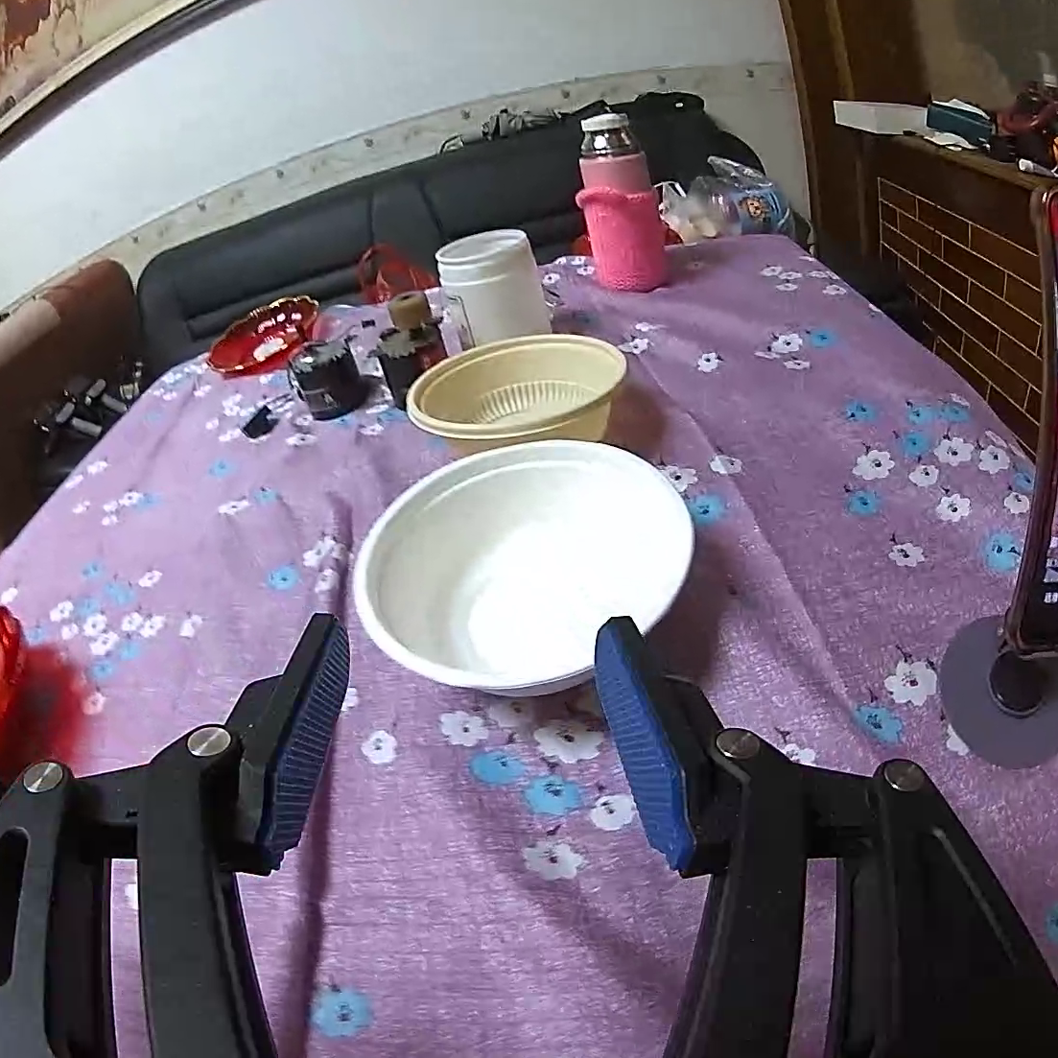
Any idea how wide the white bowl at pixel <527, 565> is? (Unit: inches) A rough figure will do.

The white bowl at pixel <527, 565> measures 6 inches across.

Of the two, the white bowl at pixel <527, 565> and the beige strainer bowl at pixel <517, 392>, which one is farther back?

Of the white bowl at pixel <527, 565> and the beige strainer bowl at pixel <517, 392>, the more remote from the camera is the beige strainer bowl.

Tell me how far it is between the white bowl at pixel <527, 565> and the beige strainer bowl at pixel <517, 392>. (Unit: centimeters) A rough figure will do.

distance from the white bowl at pixel <527, 565> to the beige strainer bowl at pixel <517, 392> is roughly 18 centimeters

